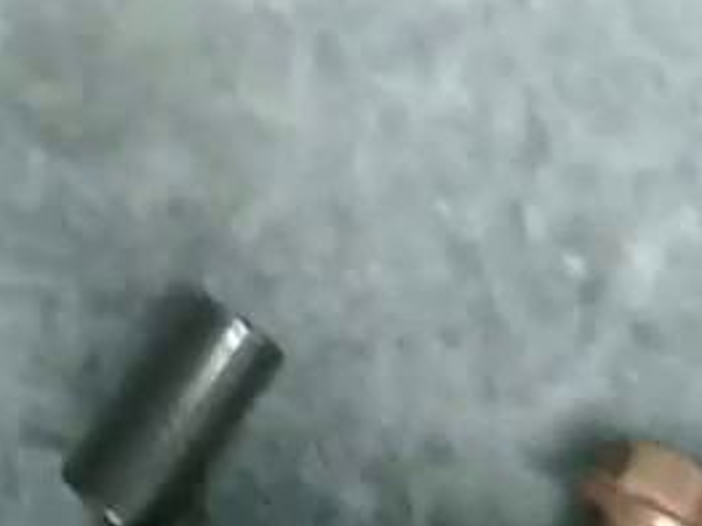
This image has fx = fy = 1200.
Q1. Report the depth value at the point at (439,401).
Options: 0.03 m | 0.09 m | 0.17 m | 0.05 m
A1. 0.17 m

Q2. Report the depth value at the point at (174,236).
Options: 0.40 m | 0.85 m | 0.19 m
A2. 0.19 m

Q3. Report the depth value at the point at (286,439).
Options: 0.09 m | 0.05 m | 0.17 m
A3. 0.17 m

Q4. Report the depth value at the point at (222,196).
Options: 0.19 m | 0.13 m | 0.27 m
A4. 0.19 m

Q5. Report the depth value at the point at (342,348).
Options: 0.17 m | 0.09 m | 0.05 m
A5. 0.17 m

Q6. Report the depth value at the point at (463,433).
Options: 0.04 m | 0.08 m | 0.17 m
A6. 0.17 m

